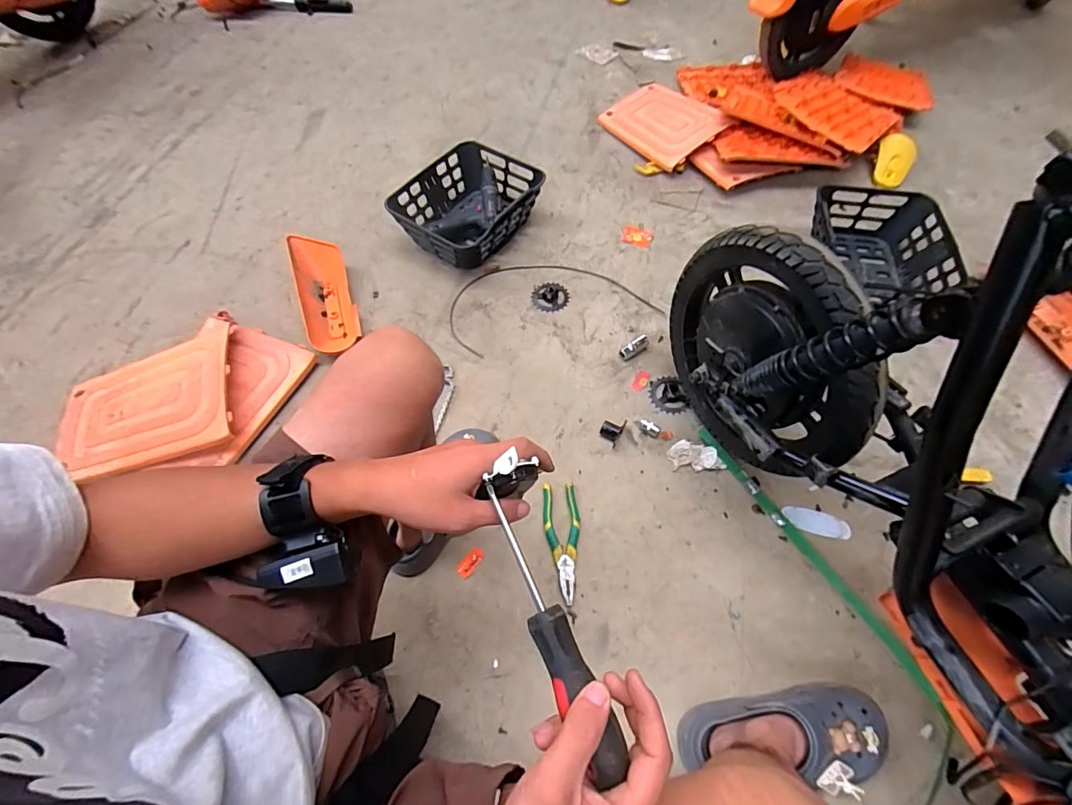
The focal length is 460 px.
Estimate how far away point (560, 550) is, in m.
0.766
